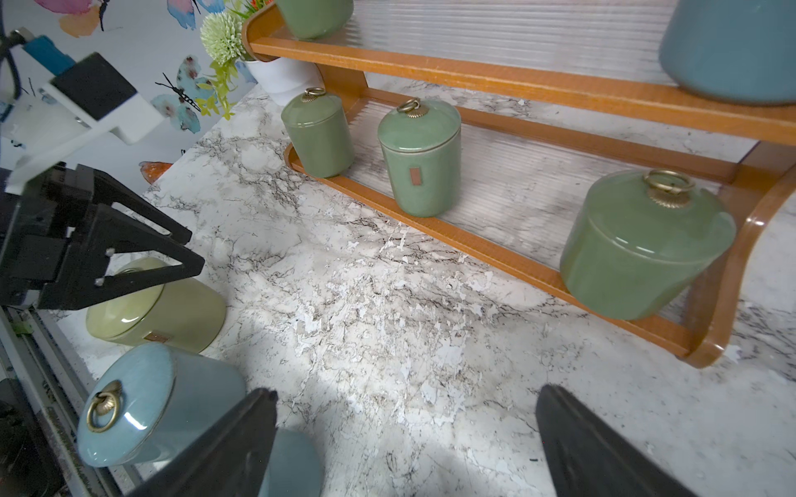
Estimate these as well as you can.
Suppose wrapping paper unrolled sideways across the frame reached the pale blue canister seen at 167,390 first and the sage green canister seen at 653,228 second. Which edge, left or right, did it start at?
Left.

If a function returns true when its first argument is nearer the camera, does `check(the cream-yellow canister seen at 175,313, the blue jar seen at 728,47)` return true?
No.

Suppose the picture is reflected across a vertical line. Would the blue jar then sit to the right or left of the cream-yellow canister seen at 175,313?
Left.

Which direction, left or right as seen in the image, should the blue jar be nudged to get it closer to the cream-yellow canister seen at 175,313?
Left.

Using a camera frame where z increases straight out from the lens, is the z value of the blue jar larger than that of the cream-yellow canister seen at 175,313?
No.

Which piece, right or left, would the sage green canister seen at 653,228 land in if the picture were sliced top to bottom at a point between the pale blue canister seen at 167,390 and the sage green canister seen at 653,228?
Right.

